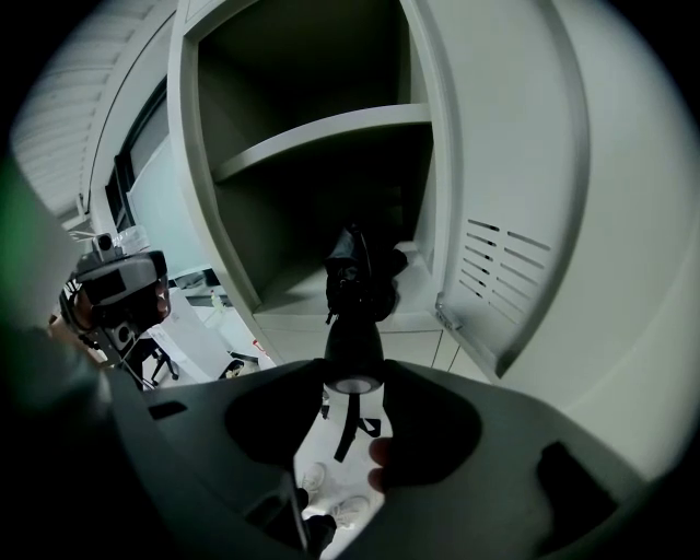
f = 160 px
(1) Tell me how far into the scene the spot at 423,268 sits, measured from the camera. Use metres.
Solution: The depth is 0.266 m.
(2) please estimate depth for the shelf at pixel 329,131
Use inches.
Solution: Somewhere near 5.4 in.
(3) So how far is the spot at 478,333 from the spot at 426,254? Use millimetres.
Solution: Around 174 mm.
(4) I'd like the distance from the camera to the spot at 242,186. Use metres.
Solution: The camera is 0.229 m from the spot at 242,186.
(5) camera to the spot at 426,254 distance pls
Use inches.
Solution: That's 10.6 in.
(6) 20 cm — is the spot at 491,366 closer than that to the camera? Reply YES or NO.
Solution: YES
